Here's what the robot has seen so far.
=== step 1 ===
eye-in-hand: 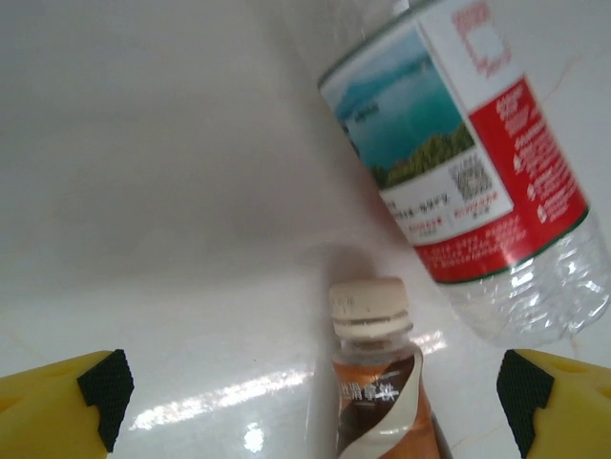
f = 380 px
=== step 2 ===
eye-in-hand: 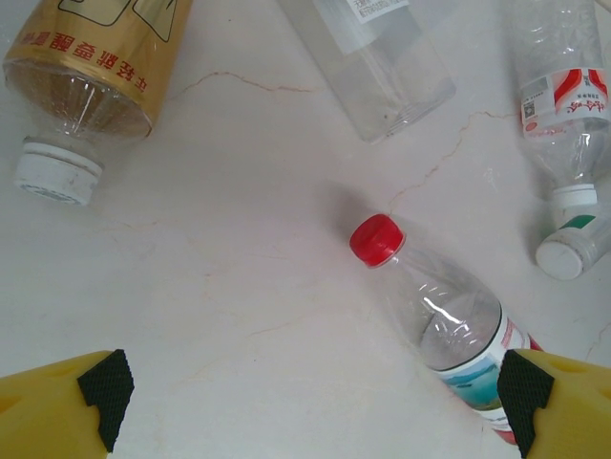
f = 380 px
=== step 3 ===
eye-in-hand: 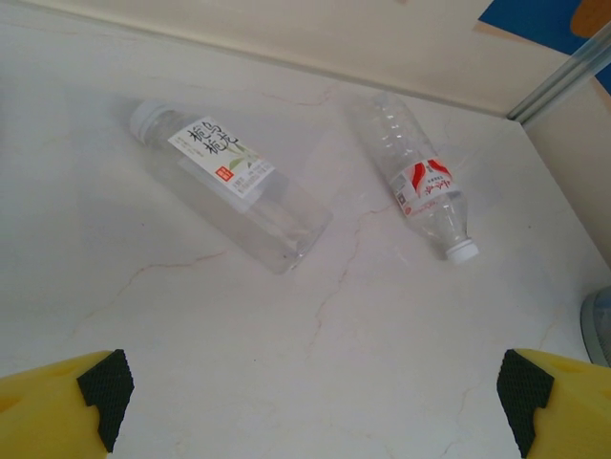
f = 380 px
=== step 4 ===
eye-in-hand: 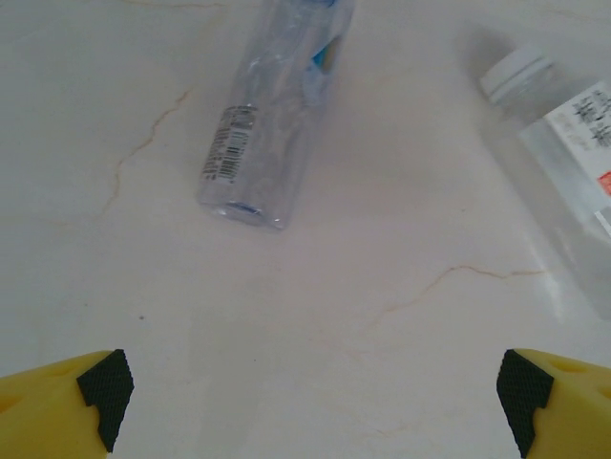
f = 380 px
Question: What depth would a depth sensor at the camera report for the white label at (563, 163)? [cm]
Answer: 22.3 cm

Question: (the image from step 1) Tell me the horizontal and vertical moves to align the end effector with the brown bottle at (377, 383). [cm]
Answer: right: 2.5 cm, down: 4.0 cm

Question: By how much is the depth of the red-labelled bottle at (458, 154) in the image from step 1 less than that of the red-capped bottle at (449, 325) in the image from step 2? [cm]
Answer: 15.2 cm

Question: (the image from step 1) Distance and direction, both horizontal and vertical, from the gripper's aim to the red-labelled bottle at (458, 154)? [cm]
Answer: right: 4.8 cm, up: 4.1 cm

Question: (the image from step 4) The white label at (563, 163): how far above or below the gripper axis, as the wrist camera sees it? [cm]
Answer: up: 1.1 cm

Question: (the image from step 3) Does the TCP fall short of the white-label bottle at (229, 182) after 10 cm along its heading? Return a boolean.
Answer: true

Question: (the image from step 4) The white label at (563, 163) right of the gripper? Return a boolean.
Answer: true

